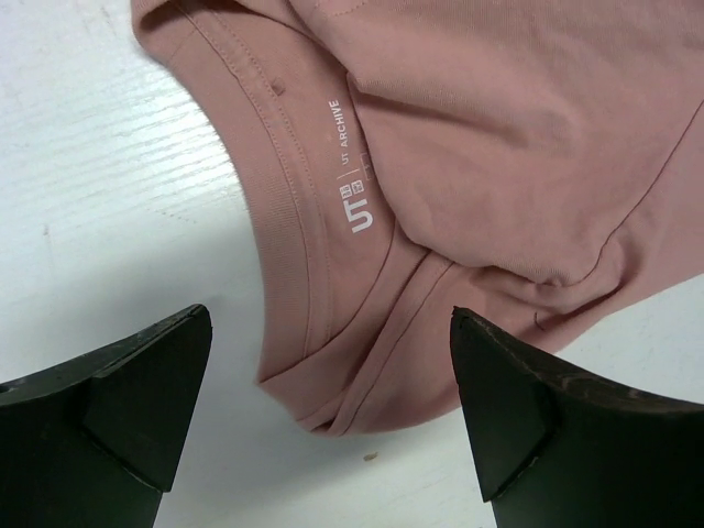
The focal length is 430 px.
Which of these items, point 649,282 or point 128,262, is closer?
point 128,262

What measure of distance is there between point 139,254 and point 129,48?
0.246 feet

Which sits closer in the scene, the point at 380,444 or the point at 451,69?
the point at 451,69

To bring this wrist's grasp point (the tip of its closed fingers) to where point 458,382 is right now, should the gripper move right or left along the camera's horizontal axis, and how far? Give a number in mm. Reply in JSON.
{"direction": "right", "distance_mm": 42}

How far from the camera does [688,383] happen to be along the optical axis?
0.237 m

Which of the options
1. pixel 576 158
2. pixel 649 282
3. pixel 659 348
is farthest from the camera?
pixel 659 348

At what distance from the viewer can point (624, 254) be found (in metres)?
0.173

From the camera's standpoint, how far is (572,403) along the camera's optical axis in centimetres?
6.9

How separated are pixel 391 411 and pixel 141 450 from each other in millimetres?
114

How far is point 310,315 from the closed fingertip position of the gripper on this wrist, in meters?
0.035

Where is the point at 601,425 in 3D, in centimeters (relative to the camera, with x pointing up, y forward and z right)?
(-2.2, 6.0, 3.6)

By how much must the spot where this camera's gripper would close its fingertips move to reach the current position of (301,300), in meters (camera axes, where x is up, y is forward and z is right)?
(0.003, 0.032, -0.012)

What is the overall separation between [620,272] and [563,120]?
0.068 meters

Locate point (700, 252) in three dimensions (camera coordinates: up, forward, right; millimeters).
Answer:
(8, 213, 178)

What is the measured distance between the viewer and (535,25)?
0.576 ft

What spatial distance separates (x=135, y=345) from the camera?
0.103 metres

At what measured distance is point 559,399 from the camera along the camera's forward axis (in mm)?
72

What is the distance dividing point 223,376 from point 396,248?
9.2 cm

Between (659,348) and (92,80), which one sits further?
(659,348)

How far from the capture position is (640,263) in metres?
0.170

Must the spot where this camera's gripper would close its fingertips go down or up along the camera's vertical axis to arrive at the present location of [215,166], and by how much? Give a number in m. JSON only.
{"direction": "up", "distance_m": 0.056}

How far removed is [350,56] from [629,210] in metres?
0.128

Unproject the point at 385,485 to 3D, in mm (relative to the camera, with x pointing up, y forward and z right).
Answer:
(-106, 210, 20)

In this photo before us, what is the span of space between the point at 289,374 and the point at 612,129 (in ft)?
0.578

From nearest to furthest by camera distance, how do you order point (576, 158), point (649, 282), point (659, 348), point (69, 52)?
1. point (69, 52)
2. point (576, 158)
3. point (649, 282)
4. point (659, 348)

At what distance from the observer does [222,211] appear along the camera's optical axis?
0.171m

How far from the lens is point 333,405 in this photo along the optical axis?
0.189 m
